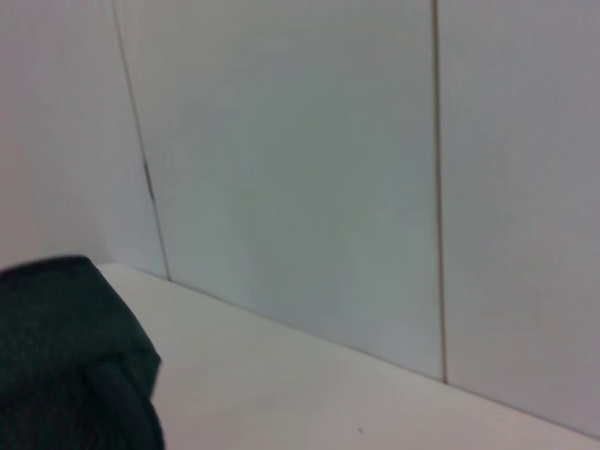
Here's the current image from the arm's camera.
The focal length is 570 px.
The distance between the lens and the spot at pixel <409, 417> is 41 cm.
Weighing the panelled wall seen at <300, 169> against the spot at pixel <563, 166> for camera distance, the nearer is the spot at pixel <563, 166>.
The Euclidean distance from the panelled wall seen at <300, 169> to the spot at pixel <81, 96> measures 35 cm.
The spot at pixel <540, 406> sits 40 cm from the camera.
The distance from the camera to the spot at pixel <317, 158> is 45 cm.
The 3D distance between the spot at pixel <563, 166> and the spot at pixel <502, 367> comes to 15 cm.
